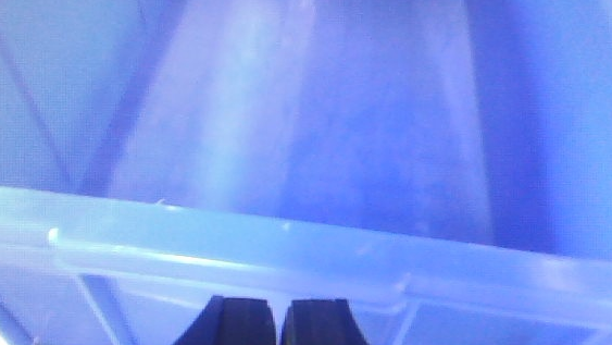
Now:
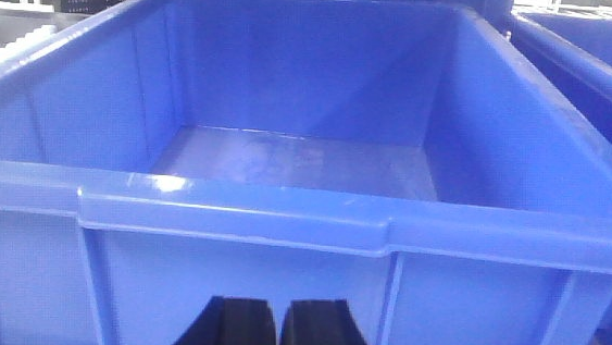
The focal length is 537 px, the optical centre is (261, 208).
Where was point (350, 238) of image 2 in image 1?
[356, 295]
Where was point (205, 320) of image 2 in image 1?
on the gripper
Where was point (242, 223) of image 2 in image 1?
[237, 275]
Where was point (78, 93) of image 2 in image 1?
out of view
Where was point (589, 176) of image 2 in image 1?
out of view
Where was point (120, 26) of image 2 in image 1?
out of view
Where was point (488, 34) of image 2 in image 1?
out of view
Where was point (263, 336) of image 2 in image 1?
on the gripper
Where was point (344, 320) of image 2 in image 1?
on the gripper
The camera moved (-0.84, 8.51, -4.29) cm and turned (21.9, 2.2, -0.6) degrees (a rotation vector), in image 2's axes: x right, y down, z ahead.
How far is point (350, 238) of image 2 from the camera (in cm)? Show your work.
Match in image 1: (356, 295)
Lens distortion: small
Corrected for the turn = (356, 295) rotated by (-21.9, -2.2, 0.6) degrees = (345, 532)
Disparity in y = 532 - 238 = 294 px
Pixels from centre = 532 - 208 = 324 px
Depth = (focal length × move down - pixels from centre × move ahead) / disparity = (537 × 8.51 - 324 × (-4.29)) / 294 = (4569.87 - (-1389.96)) / 294 = 5959.83 / 294 = 20.3 cm
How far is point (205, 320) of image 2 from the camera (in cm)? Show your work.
Match in image 1: it moves with the camera, so can't triangulate
Depth by eye ≈ 10.6 cm
